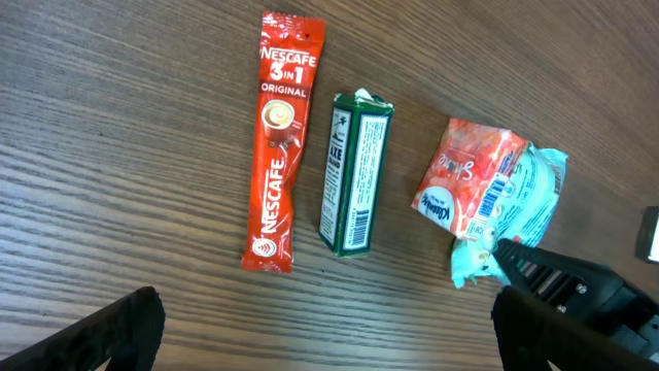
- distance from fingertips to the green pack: 10.6 centimeters
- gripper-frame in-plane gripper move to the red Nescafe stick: Left by 2.8 centimeters and up by 1.4 centimeters
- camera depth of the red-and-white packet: 21.3 centimeters
